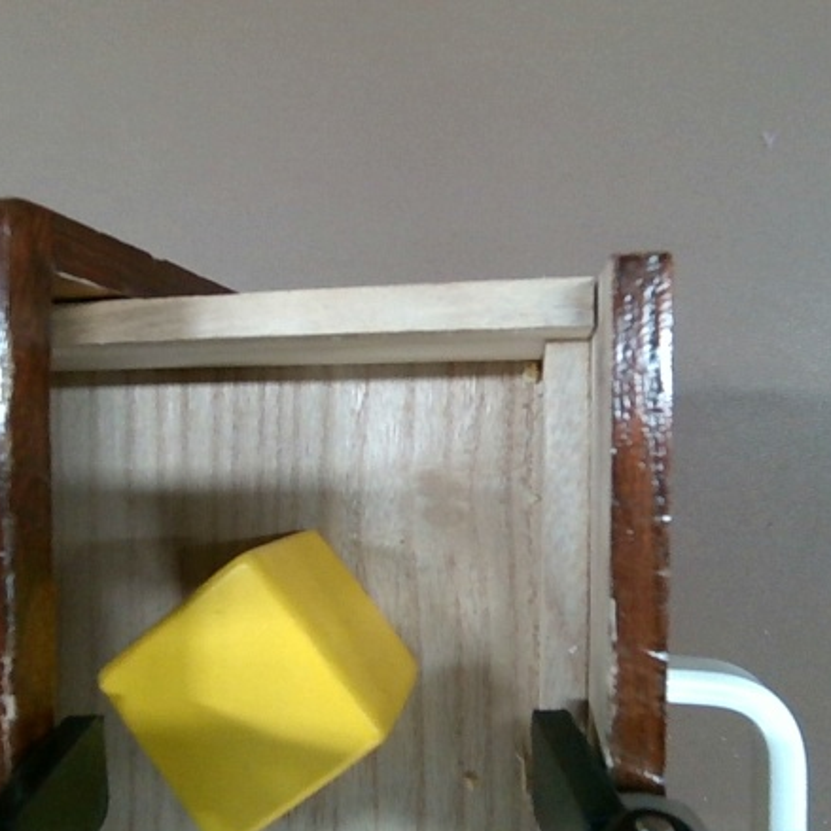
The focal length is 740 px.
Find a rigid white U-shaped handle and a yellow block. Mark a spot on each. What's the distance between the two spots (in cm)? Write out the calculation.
Rigid white U-shaped handle: at (697, 682), depth: about 15.4 cm
Yellow block: at (277, 676), depth: about 15.2 cm
Difference in the image plane: about 8.8 cm
Depth difference = 15.4 - 15.2 = 0.2 cm
Distance = sqrt(difference in the image plane^2 + depth difference^2) = sqrt(8.8^2 + 0.2^2) = 8.8 cm
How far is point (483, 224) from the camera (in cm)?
30.1
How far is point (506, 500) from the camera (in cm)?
17.3
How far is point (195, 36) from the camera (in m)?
0.329
